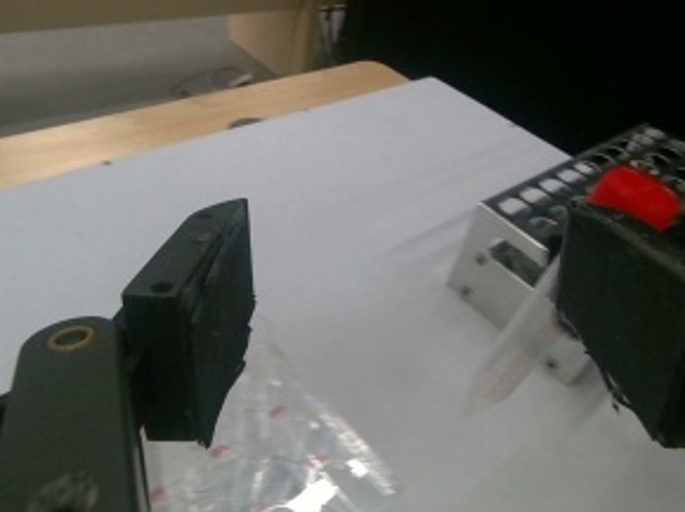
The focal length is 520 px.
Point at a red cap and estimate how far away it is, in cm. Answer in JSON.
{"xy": [631, 192], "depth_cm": 14.0}
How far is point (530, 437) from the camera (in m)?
0.281
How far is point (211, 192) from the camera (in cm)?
39.9
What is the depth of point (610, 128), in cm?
103.6
